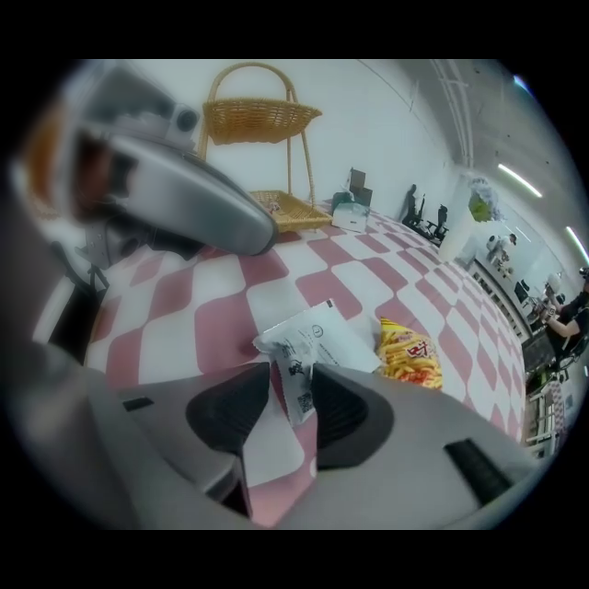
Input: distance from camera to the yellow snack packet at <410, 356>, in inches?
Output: 3.6
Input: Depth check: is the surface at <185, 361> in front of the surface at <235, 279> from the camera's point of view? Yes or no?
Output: Yes
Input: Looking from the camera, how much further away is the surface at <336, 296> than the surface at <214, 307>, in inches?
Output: 1.0
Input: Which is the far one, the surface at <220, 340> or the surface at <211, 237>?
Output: surface at <220, 340>
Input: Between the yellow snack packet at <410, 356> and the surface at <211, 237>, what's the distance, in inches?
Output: 6.5
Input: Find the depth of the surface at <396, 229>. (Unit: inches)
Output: 16.3
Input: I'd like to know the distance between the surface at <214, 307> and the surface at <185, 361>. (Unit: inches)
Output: 2.6
